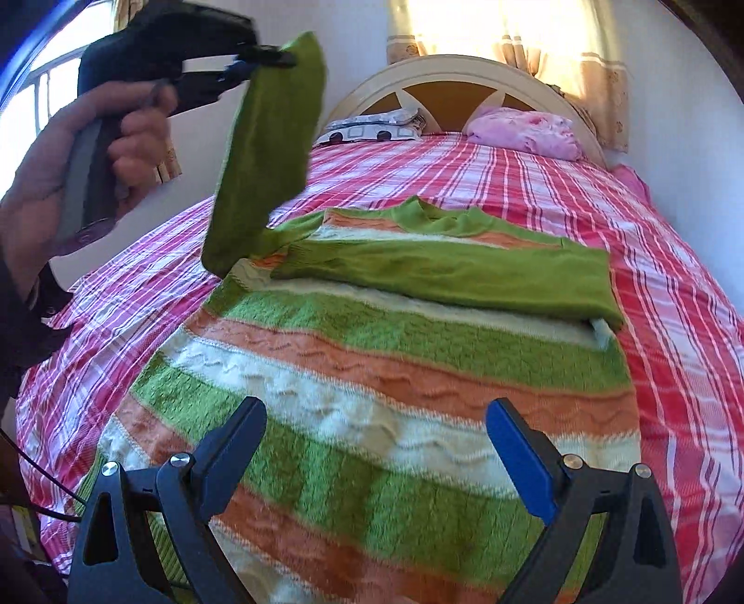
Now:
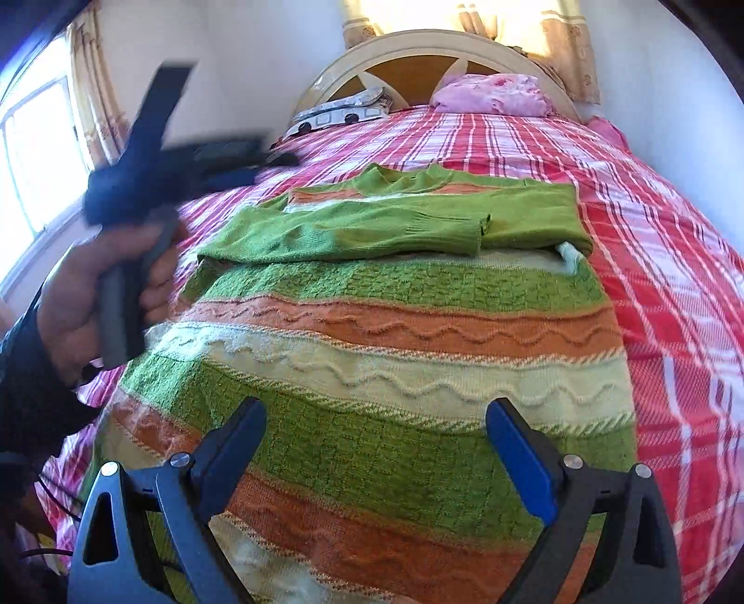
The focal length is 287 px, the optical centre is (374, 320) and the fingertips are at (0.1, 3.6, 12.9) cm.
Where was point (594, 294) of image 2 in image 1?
[621, 376]
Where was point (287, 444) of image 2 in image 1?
[340, 499]
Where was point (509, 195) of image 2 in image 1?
[550, 257]
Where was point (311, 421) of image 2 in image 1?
[364, 479]
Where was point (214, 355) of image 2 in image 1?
[252, 391]
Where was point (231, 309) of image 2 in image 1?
[268, 338]
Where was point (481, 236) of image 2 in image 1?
[524, 301]
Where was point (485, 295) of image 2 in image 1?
[529, 369]
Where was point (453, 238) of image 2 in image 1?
[498, 299]
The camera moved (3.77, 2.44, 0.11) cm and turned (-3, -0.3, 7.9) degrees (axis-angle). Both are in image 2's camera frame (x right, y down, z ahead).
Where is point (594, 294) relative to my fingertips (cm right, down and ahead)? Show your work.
Same point in image 1: (621, 376)
Lens distortion: too large to triangulate
Estimated depth ≈ 14.4 cm
Right of the camera ≈ 14.2 cm
Down from the camera ≈ -1.7 cm
Offset = (right, down, depth) - fingertips = (14.2, -1.7, 14.4) - (0.1, 3.6, 12.9) = (14.1, -5.3, 1.5) cm
Would closing now pinch that exact spot? no
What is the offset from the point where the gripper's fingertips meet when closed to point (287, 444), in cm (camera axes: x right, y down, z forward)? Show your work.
Same point in image 1: (340, 499)
Lens distortion: too large to triangulate
Estimated depth ≈ 12.6 cm
Right of the camera ≈ -4.2 cm
Down from the camera ≈ 6.1 cm
Offset = (right, down, depth) - fingertips = (-4.2, 6.1, 12.6) - (0.1, 3.6, 12.9) = (-4.3, 2.5, -0.3) cm
Would closing now pinch that exact spot? no
